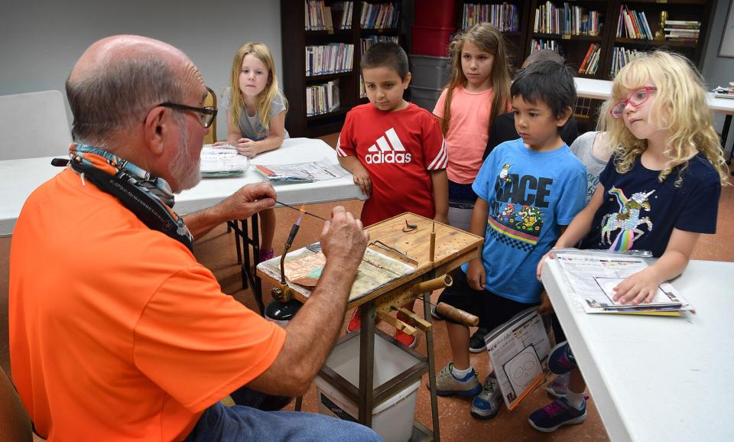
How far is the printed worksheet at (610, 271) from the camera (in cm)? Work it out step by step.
Opposite edges: (557, 251), (692, 310)
True size ≈ 36.7 cm
Size in the image = √((692 - 557)² + (310 - 251)²) = 147 px
Focal length ≈ 520 px
Depth = focal length × true size / size in the image = 520 × 36.7 / 147 = 129.8 cm
